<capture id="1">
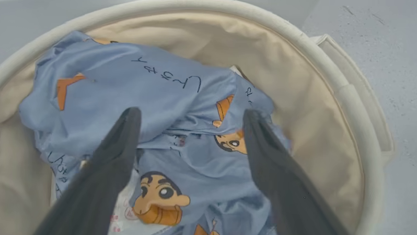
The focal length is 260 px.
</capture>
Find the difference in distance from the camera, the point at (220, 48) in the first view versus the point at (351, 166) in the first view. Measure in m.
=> 0.078 m.
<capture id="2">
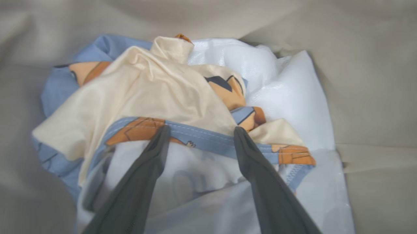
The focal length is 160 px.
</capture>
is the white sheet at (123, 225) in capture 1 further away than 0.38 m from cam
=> No.
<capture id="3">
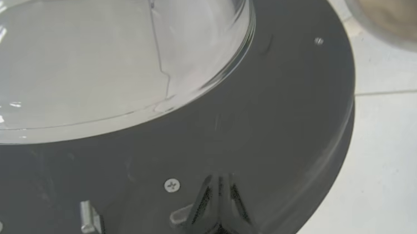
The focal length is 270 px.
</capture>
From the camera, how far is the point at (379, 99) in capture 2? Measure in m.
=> 0.104 m.
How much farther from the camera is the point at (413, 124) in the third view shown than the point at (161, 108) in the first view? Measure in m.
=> 0.292 m.
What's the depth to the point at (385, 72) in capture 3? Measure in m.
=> 0.518 m.
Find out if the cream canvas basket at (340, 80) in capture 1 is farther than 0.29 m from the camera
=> No.
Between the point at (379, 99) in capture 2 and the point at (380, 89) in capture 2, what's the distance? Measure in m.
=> 0.007 m.
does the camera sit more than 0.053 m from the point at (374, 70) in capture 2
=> Yes.
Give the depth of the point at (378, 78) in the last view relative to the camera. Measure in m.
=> 0.534 m.
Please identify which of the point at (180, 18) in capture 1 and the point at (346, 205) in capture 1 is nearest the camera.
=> The point at (346, 205) in capture 1.
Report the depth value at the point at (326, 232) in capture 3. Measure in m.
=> 0.689 m.
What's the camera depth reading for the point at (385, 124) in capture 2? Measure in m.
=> 0.105 m.
